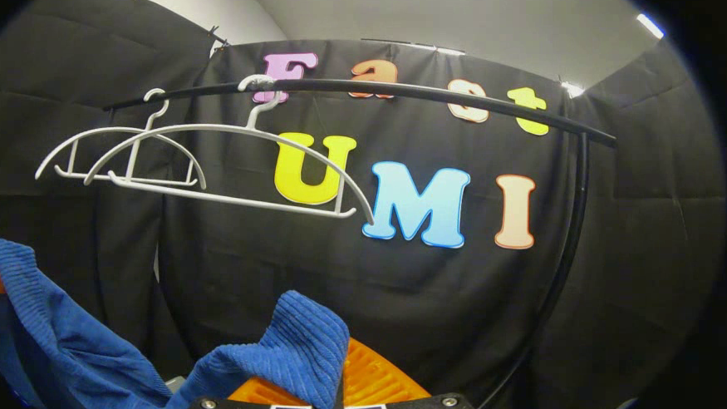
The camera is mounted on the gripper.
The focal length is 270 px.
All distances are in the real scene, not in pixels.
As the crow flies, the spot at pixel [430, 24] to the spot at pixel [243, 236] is 3119 millimeters.
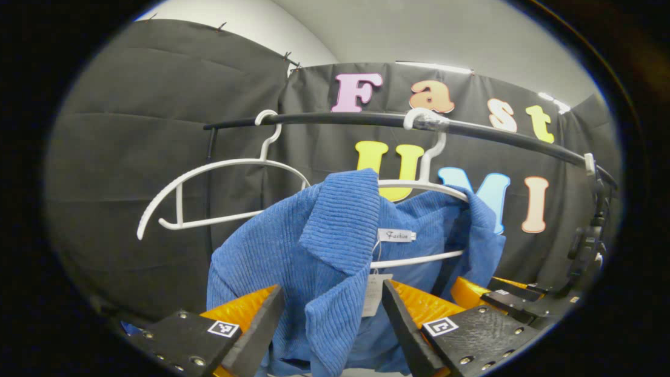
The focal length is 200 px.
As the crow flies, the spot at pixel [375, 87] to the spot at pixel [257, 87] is 769 millimeters.
